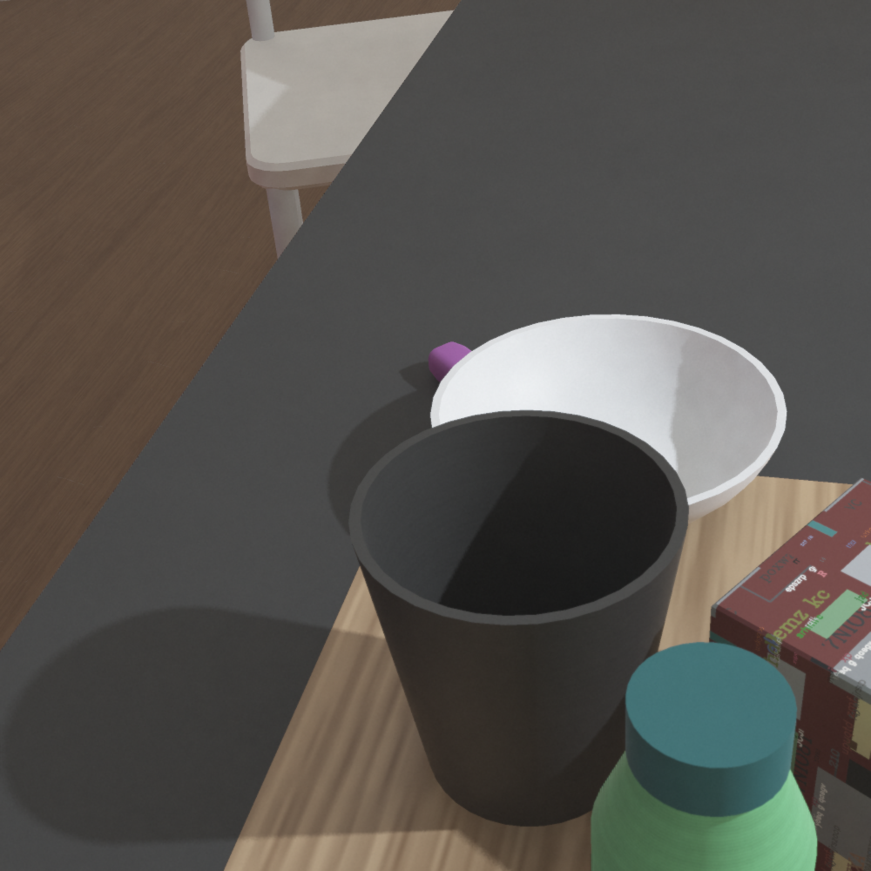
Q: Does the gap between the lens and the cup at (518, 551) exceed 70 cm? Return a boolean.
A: false
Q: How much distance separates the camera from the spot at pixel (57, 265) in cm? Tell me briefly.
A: The spot at pixel (57, 265) sits 217.9 cm from the camera.
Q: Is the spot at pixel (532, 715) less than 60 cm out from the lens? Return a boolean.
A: true
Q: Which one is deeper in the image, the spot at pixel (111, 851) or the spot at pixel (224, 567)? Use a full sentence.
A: Of the spot at pixel (224, 567) and the spot at pixel (111, 851), the more remote from the camera is the spot at pixel (224, 567).
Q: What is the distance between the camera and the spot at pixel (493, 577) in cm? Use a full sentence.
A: The spot at pixel (493, 577) appears at a camera distance of 38.4 cm.
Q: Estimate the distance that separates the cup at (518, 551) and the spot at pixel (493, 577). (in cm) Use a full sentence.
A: The cup at (518, 551) and the spot at pixel (493, 577) are 1.1 cm apart.
